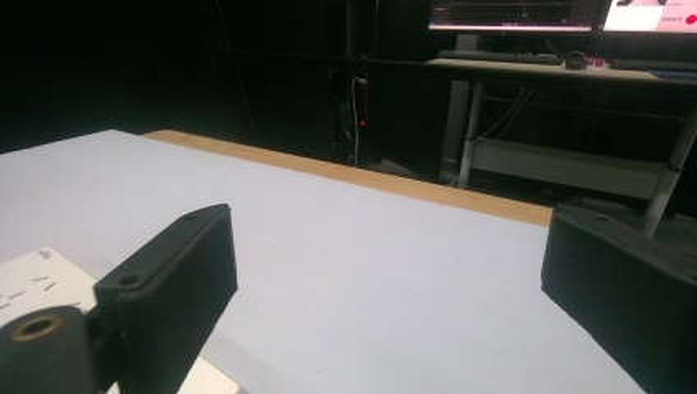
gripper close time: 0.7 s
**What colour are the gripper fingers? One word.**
Black

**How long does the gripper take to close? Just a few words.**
0.7 s

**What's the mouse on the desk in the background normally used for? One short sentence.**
It's used to move the pointer and click on things on a computer.

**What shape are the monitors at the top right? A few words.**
Flat and rectangular

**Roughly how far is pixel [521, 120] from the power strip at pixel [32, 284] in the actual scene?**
2305 mm

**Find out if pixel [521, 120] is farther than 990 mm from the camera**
yes

